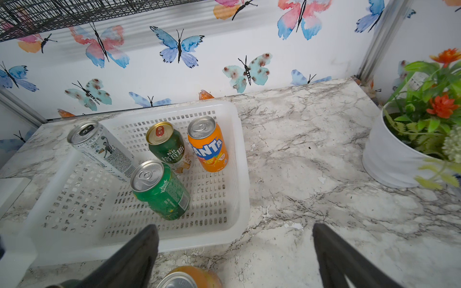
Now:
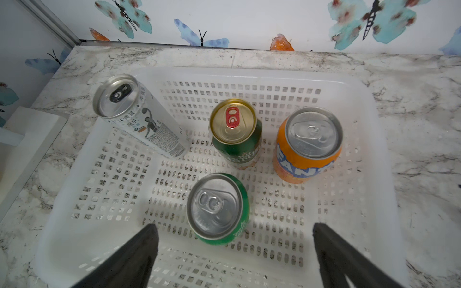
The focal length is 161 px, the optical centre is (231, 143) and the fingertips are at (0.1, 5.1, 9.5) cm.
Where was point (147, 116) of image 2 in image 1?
[104, 141]
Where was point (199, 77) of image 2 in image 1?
[142, 118]
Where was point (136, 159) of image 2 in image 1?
[98, 184]
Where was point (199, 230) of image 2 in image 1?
[138, 190]
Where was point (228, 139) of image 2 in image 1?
[157, 142]
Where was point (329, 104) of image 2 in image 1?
[221, 117]
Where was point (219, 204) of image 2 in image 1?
[150, 174]
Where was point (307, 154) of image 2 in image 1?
[200, 138]
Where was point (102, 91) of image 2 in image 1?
[74, 131]
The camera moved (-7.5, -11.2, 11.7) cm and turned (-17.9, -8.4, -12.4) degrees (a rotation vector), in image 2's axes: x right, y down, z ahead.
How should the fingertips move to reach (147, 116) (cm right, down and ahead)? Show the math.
Same point in image 1: (104, 141)
Lens distortion: small
Without the rotation = (104, 141) rotated by (17.9, 8.4, 12.4) degrees = (139, 67)
Disparity in y = 67 − 116 = -49 px
Pixels from centre = 67 − 143 = -76 px
Depth = (focal length × move down − pixels from centre × move ahead) / disparity = (161 × (-11.2) − (-76) × 11.7) / (-49) = (-1803.2 − (-889.2)) / (-49) = -914 / (-49) = 18.7 cm
Right of the camera ≈ -9.9 cm
Down from the camera ≈ -2.9 cm
From the fingertips = (right, down, depth) − fingertips = (-9.9, -2.9, 18.7) − (0.1, 5.1, 9.5) = (-10.0, -8.0, 9.2) cm
Is that point where the fingertips would close? no
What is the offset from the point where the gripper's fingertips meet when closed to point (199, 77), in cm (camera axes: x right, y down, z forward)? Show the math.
Same point in image 1: (142, 118)
Lens distortion: small
Without the rotation = (142, 118) rotated by (17.9, 8.4, 12.4) degrees = (175, 48)
Disparity in y = 48 − 77 = -29 px
Pixels from centre = 48 − 143 = -95 px
Depth = (focal length × move down − pixels from centre × move ahead) / disparity = (161 × (-11.2) − (-95) × 11.7) / (-29) = (-1803.2 − (-1111.5)) / (-29) = -691.7 / (-29) = 23.9 cm
Right of the camera ≈ -4.7 cm
Down from the camera ≈ -9.0 cm
From the fingertips = (right, down, depth) − fingertips = (-4.7, -9.0, 23.9) − (0.1, 5.1, 9.5) = (-4.8, -14.1, 14.4) cm
Is that point where the fingertips would close? no
